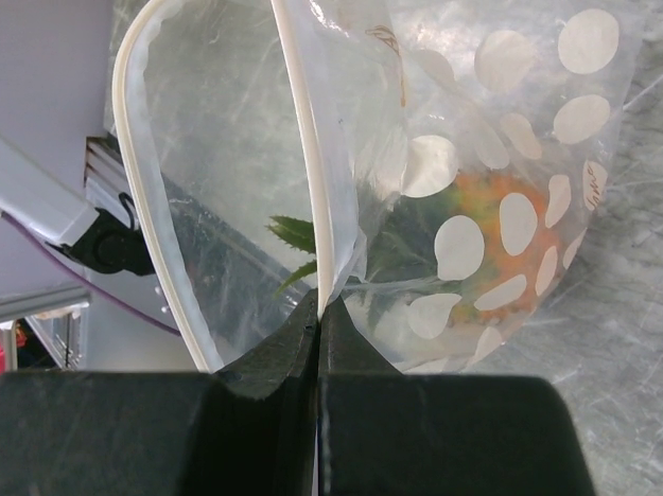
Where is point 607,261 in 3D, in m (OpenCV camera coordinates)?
(0.189, 0.009, 0.280)

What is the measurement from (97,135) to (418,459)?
822 mm

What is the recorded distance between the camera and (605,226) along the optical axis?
10.95 inches

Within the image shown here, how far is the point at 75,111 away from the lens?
2.229 feet

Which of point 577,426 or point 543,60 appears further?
point 577,426

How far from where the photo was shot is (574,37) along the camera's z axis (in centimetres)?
27.2

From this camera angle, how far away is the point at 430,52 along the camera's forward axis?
328mm

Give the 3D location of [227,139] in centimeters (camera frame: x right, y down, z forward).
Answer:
(-12.5, -13.0, 50.1)

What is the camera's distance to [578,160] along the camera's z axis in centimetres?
26.8

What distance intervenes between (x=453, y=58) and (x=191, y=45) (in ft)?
1.079

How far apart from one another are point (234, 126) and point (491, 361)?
372mm

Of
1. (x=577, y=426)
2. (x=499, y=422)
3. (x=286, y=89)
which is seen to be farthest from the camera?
(x=286, y=89)

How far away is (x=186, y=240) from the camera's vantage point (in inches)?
22.01

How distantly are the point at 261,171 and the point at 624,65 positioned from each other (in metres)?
0.342

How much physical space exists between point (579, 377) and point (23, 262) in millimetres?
836

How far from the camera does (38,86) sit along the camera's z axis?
2.049 feet

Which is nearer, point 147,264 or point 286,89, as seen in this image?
point 286,89

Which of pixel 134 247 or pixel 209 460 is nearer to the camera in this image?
pixel 209 460

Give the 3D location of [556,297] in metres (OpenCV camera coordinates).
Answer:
(0.166, 0.037, 0.304)

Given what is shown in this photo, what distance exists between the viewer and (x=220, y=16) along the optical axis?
46.5 centimetres

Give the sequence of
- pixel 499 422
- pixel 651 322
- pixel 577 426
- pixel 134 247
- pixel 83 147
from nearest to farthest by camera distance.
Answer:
pixel 499 422 < pixel 651 322 < pixel 577 426 < pixel 134 247 < pixel 83 147

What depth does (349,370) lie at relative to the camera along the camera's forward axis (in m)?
0.078

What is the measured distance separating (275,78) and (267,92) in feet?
0.056
